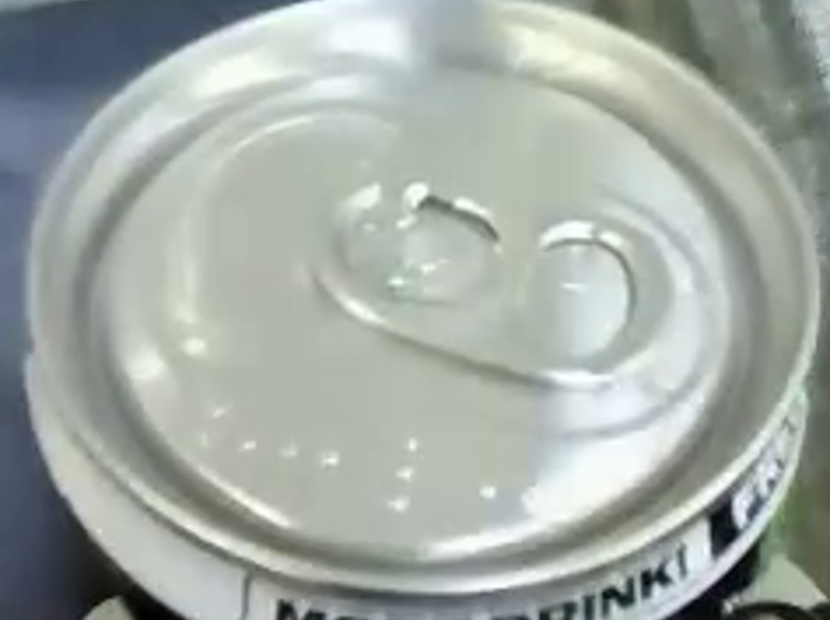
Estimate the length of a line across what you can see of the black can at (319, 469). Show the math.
Real size: about 6.2 cm
Opposite edges: (50, 469), (793, 469)
Apparent size = 793 - 50 = 743 px
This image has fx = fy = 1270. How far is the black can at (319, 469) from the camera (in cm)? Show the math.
Distance from the camera = focal length * real size / apparent size = 1270 * 6.2 / 743 = 10.6 cm
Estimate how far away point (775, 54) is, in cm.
24.7
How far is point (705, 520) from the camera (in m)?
0.096
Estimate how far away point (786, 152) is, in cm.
24.5
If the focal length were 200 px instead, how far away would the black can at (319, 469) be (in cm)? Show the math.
Distance from the camera = focal length * real size / apparent size = 200 * 6.2 / 743 = 1.7 cm
